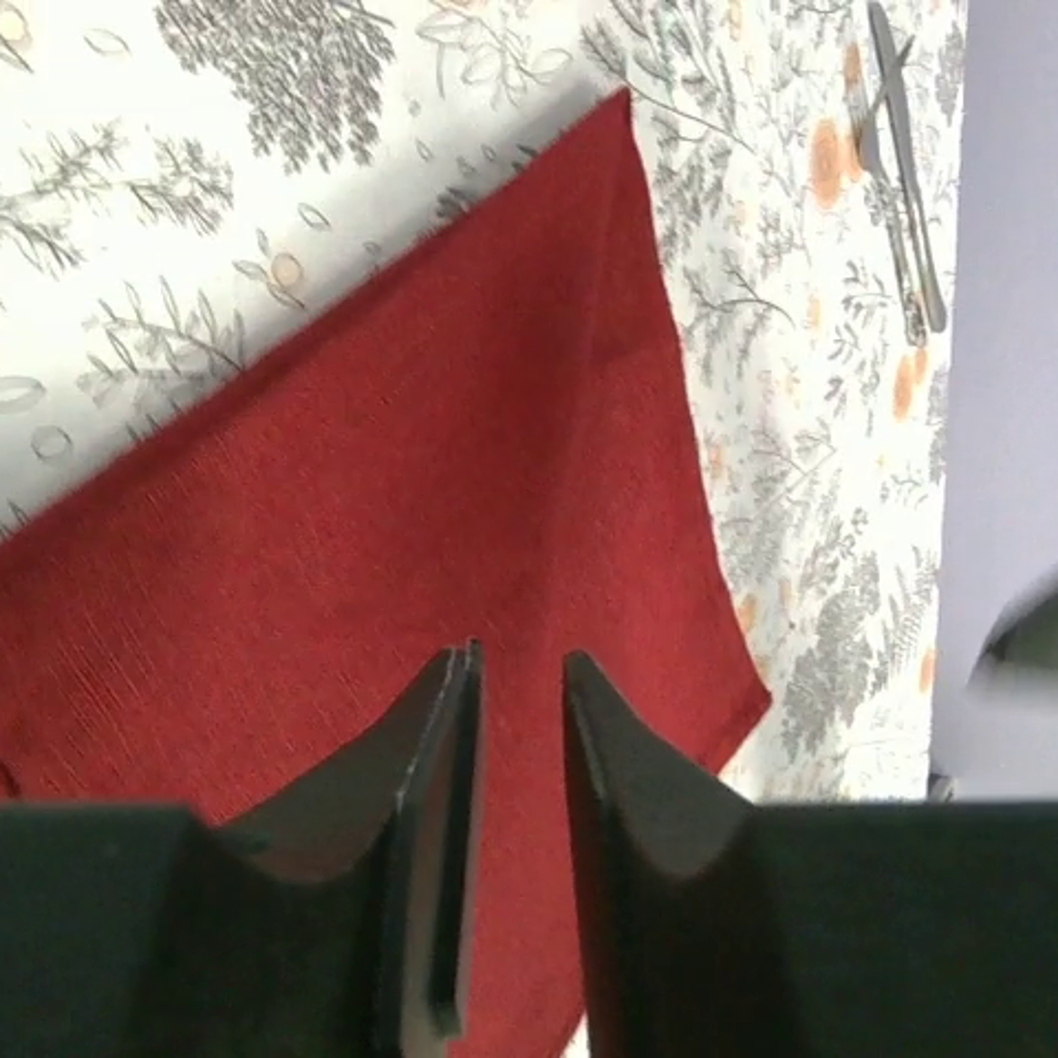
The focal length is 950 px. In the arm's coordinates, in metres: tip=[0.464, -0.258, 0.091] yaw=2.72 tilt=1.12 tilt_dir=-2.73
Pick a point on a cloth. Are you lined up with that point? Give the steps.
Cloth: pixel (424, 490)
Going straight down, the gripper lands at: (245, 604)
Error right in the picture ≈ 0.053 m
Error up in the picture ≈ 0.018 m
Picture right, in the arm's axes = (cos(yaw), sin(yaw)) = (cos(2.72), sin(2.72)) = (-0.912, 0.409)
Picture up, in the arm's axes = (-sin(yaw), cos(yaw)) = (-0.409, -0.912)
Move = error right × picture right + error up × picture up = 0.053 × (-0.912, 0.409) + 0.018 × (-0.409, -0.912) = (-0.056, 0.005) m
Goal = tip + move = (0.464, -0.258) + (-0.056, 0.005) = (0.408, -0.253) m
Distance to move = √((-0.056)² + 0.005²) = 0.056 m
Lined up (within 0.02 m)? 0.056 ≥ 0.02, so no
